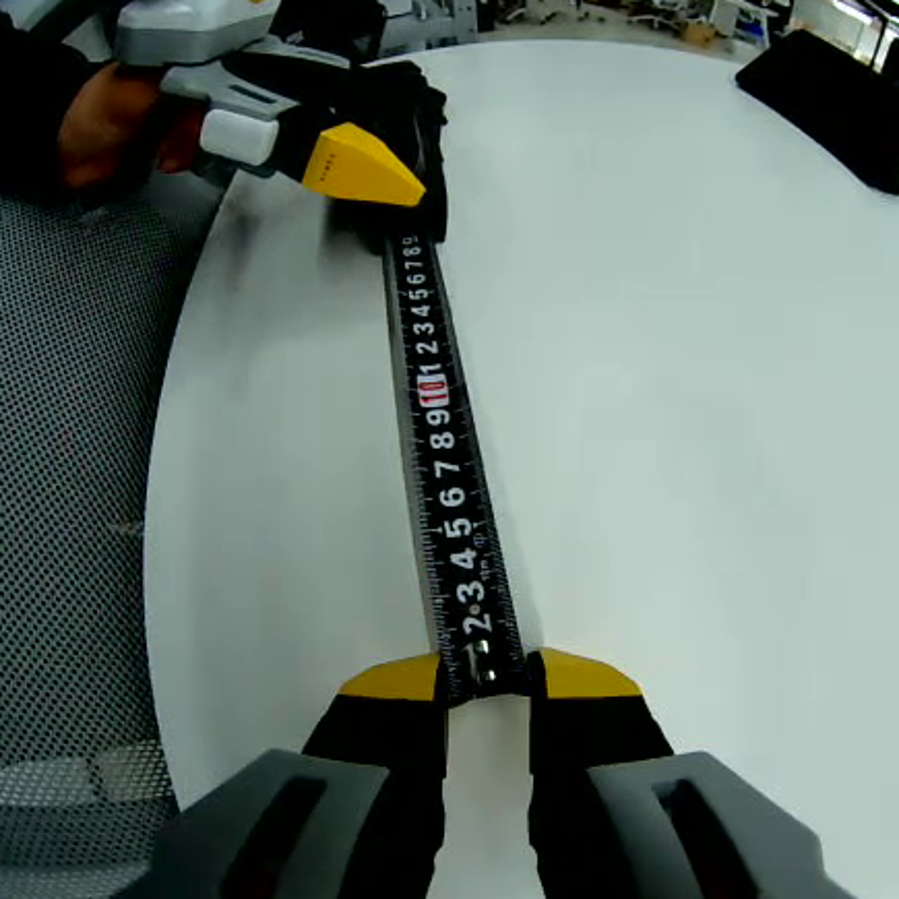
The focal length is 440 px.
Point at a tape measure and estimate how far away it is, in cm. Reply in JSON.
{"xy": [466, 581], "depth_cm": 11.4}
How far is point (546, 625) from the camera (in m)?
0.132
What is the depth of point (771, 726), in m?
0.109
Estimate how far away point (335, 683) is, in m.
0.125
